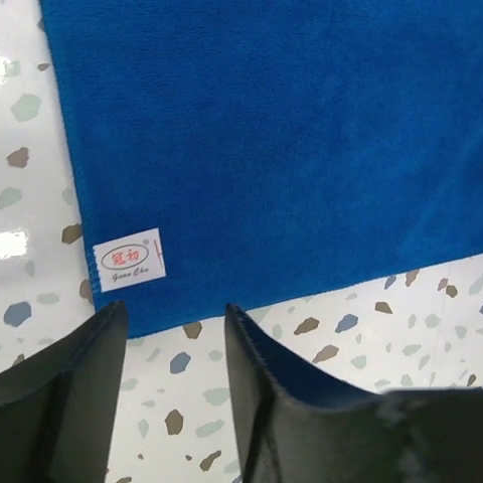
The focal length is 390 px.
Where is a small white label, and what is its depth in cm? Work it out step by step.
Position in the image: (130, 261)
Edges: (96, 269), (161, 252)
Size in the image = √((161 - 96)² + (269 - 252)²) = 67 px
True size ≈ 3.6 cm
Distance from the camera = focal length × true size / size in the image = 390 × 3.6 / 67 = 21.0 cm
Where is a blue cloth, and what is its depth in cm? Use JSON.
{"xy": [308, 146], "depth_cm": 22.0}
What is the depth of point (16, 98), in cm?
17.8
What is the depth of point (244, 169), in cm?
21.4
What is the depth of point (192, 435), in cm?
26.6
